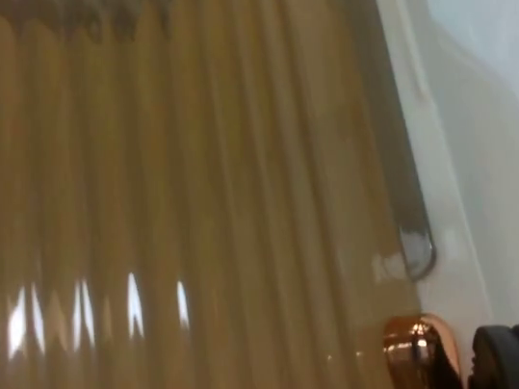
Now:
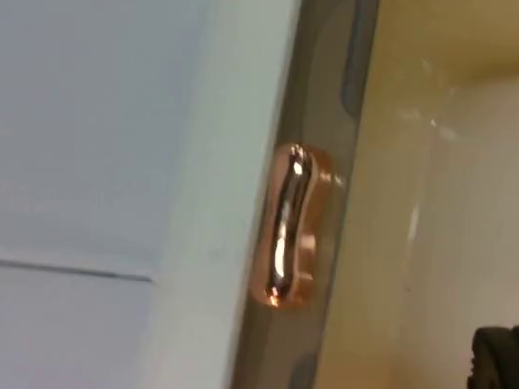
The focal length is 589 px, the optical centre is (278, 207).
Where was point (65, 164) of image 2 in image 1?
out of view
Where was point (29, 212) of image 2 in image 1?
out of view
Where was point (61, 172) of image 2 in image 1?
out of view
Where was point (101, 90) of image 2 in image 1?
out of view
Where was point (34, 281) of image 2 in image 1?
out of view
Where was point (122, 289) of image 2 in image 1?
out of view
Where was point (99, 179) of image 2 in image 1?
out of view
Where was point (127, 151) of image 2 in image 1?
out of view
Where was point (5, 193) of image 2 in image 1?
out of view
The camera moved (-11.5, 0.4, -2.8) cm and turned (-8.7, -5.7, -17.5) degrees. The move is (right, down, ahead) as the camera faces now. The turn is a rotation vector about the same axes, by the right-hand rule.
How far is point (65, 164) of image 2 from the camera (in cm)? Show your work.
Match in image 1: out of view, so can't triangulate
Depth ≈ 42.2 cm
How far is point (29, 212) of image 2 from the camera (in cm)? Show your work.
Match in image 1: out of view, so can't triangulate
Depth ≈ 40.8 cm
